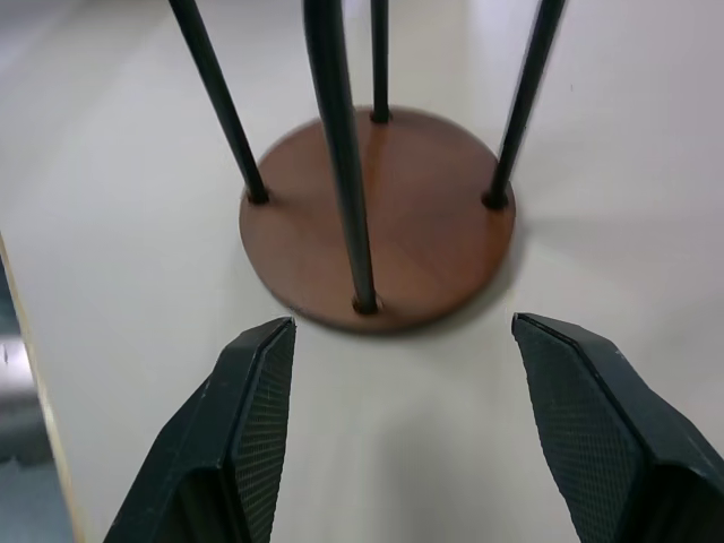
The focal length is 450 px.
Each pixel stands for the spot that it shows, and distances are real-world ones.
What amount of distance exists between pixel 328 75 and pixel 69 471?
0.511ft

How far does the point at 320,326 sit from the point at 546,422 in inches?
3.63

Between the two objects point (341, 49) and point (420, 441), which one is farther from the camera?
point (420, 441)

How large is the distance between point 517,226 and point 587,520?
12.7 cm

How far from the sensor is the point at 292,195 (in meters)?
0.186

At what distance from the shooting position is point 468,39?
0.798 feet

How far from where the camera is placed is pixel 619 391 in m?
0.066

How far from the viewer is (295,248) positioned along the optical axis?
17.4 centimetres

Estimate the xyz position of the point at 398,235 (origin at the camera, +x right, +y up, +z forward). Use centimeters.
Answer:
(1.6, 1.4, 17.2)

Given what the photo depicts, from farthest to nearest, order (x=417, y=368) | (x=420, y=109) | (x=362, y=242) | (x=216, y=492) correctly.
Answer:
(x=420, y=109) > (x=417, y=368) > (x=362, y=242) > (x=216, y=492)

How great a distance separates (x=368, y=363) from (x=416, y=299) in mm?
28

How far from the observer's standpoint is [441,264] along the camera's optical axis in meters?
0.165

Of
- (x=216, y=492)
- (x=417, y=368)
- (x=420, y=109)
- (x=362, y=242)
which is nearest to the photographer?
(x=216, y=492)

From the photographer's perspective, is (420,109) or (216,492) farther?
(420,109)

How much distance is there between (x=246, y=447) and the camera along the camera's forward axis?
0.208ft

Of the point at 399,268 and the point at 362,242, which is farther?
the point at 399,268

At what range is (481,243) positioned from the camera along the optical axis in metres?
0.168

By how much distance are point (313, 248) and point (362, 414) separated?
6.5cm

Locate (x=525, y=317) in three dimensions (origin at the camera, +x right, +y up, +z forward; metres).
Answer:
(0.038, -0.010, 0.099)

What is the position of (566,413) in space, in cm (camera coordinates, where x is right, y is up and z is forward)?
(3.7, -2.5, 7.7)

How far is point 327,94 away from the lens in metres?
0.077

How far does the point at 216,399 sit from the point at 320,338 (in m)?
0.094

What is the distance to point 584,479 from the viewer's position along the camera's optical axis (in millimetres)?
71
